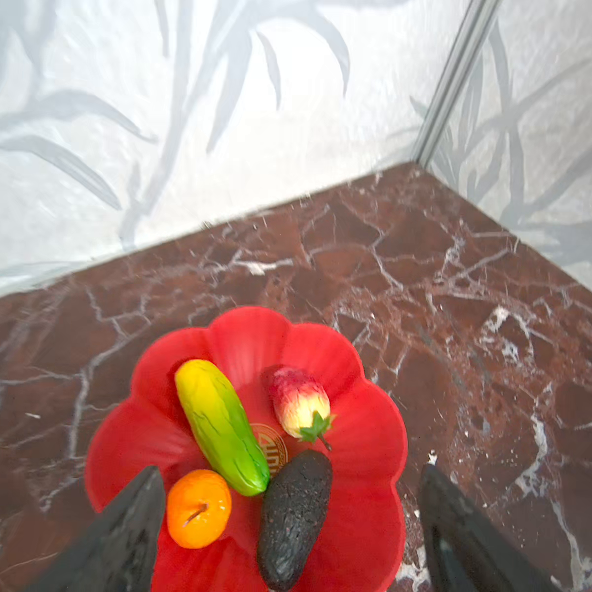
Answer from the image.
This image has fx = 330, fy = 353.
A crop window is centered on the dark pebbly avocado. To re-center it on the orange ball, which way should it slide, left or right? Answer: left
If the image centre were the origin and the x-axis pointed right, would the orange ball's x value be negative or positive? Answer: negative
